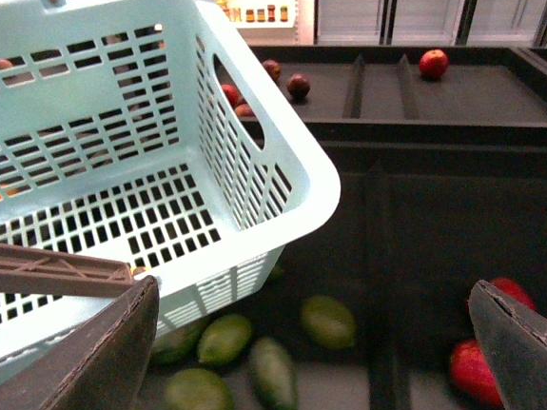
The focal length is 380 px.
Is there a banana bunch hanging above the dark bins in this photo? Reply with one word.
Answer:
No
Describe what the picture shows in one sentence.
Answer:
A pale plastic basket with slotted sides is tilted over dark bins holding green and red fruit or vegetables, with two gripper fingers at the lower edges.
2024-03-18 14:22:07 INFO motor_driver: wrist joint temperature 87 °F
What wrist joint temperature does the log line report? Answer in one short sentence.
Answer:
The log reports a wrist joint temperature of 87 °F.
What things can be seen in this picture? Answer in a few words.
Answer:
Pale basket, green and red produce, dark bins, gripper fingers
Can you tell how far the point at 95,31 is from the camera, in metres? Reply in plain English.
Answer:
0.343 meters or so.
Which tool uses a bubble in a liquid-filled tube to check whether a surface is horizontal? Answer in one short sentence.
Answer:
A spirit level does that.
